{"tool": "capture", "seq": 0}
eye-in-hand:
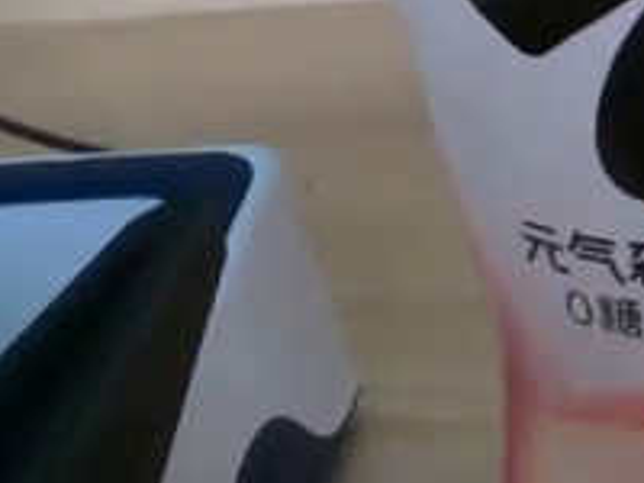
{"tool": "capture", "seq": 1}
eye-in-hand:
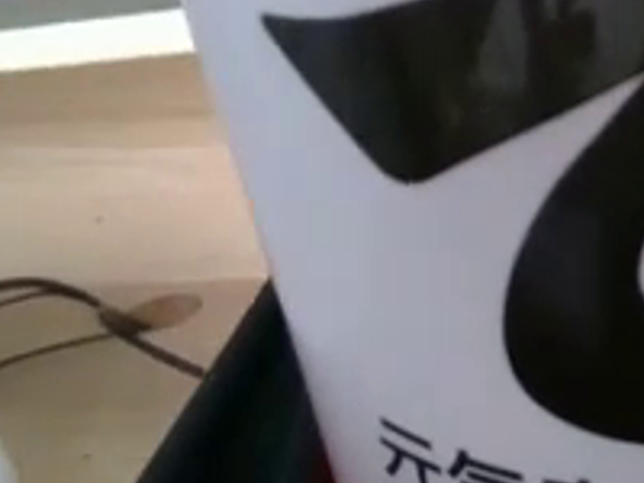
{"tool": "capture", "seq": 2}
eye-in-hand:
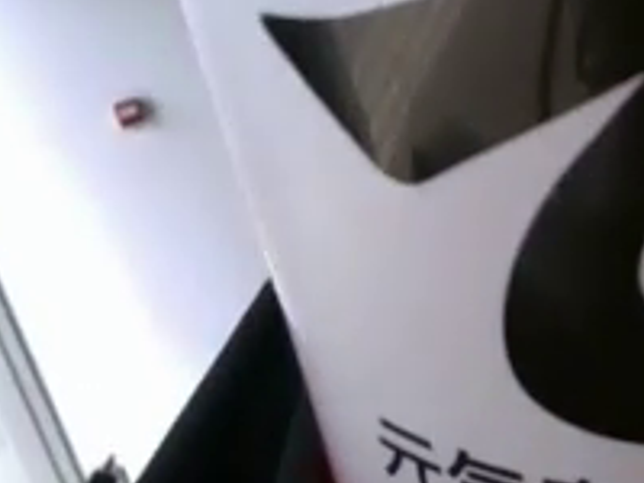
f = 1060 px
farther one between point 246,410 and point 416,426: point 246,410
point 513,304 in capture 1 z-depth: 6 cm
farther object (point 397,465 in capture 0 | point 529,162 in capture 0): point 397,465 in capture 0
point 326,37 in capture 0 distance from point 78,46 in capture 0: 12 cm
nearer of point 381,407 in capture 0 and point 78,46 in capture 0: point 381,407 in capture 0
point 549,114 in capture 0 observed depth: 8 cm
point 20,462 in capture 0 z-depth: 9 cm
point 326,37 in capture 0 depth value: 47 cm
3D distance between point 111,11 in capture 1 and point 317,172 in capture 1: 47 cm
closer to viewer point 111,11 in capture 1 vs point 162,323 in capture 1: point 111,11 in capture 1
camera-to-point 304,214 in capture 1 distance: 7 cm
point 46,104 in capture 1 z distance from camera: 66 cm
